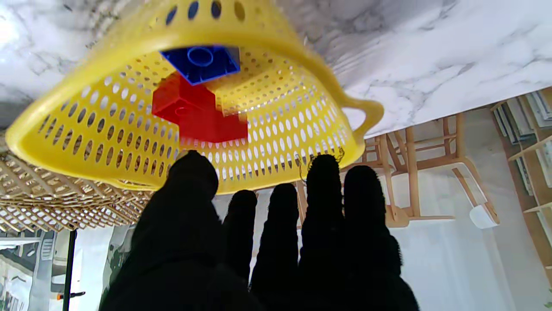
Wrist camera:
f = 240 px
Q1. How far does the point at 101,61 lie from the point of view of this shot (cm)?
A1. I'd estimate 6.5 cm.

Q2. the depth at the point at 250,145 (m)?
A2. That's 0.218 m.

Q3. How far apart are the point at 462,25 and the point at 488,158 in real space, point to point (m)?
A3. Best guess: 0.532 m.

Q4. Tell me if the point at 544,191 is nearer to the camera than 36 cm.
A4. nope

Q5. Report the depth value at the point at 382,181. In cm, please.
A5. Estimated at 57.8 cm.

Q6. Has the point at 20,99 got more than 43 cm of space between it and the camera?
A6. nope

